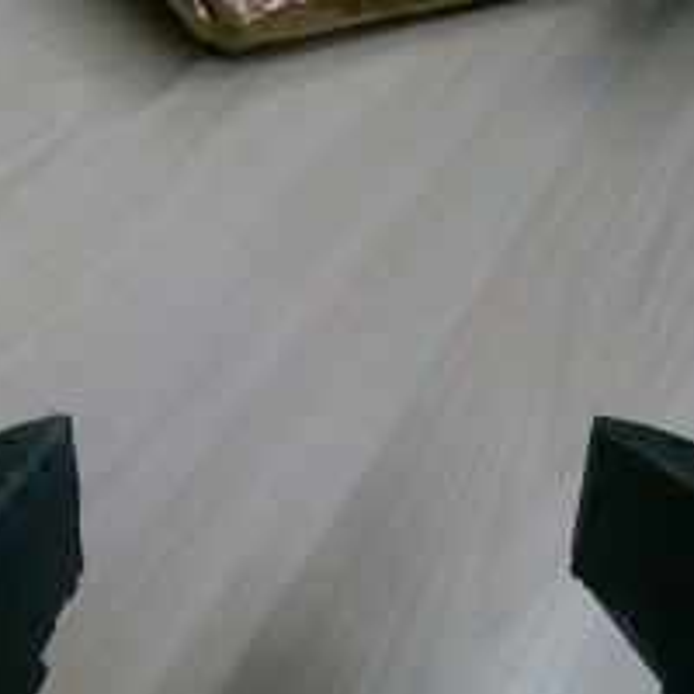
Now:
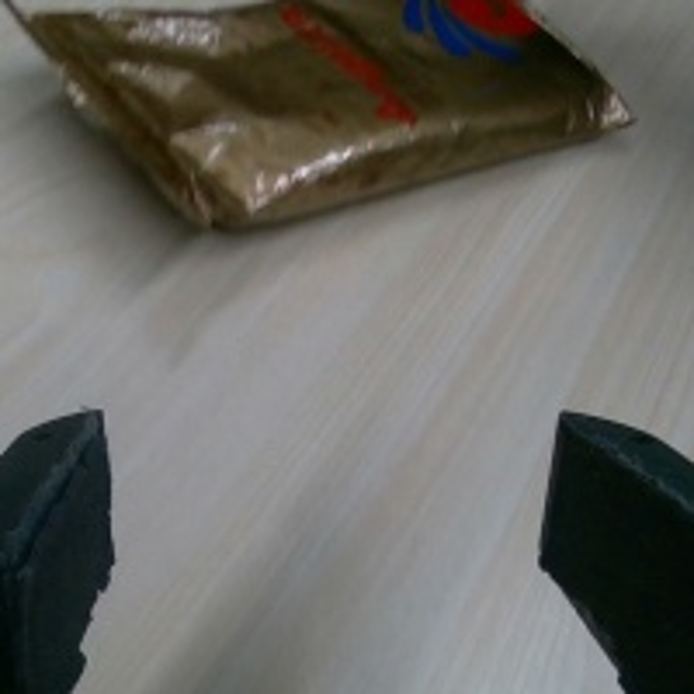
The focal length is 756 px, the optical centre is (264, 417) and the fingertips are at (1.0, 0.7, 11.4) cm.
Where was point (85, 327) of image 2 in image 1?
[98, 131]
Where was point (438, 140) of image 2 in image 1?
out of view
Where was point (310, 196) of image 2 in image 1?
[301, 16]
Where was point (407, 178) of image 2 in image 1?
[391, 10]
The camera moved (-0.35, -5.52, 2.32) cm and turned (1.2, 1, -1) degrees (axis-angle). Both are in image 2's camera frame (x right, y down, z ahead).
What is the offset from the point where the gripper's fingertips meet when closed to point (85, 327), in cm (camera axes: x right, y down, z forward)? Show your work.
In image 1: (98, 131)
Lens distortion: small
With the camera's turn undone = (98, 131) rotated by (-1.2, -1, 1) degrees = (90, 145)
Shift in y = 145 - 327 = -182 px
Pixels from centre = 145 - 417 = -272 px
Depth = (focal length * move down - pixels from centre * move ahead) / shift = (756 * (-5.52) - (-272) * 2.32) / (-182) = (-4173.12 - (-631.04)) / (-182) = -3542.08 / (-182) = 19.5 cm
Right of the camera = (x - centre x) * depth / focal length = (85 - 264) * 19.5 / 756 = -4.6 cm
Down from the camera = (y - centre y) * depth / focal length = (327 - 417) * 19.5 / 756 = -2.3 cm
Offset = (right, down, depth) - fingertips = (-4.6, -2.3, 19.5) - (1.0, 0.7, 11.4) = (-5.6, -3.0, 8.1) cm
Is that point where the fingertips would close? no
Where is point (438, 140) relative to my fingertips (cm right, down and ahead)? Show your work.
In image 1: out of view, so can't triangulate
Depth by eye ≈ 22.5 cm
Right of the camera = (x - centre x) * depth / focal length = (438 - 264) * 22.5 / 756 = 5.2 cm
Down from the camera = (y - centre y) * depth / focal length = (140 - 417) * 22.5 / 756 = -8.2 cm
Offset = (right, down, depth) - fingertips = (5.2, -8.2, 22.5) - (1.0, 0.7, 11.4) = (4.2, -8.9, 11.1) cm
Is that point where the fingertips would close? no
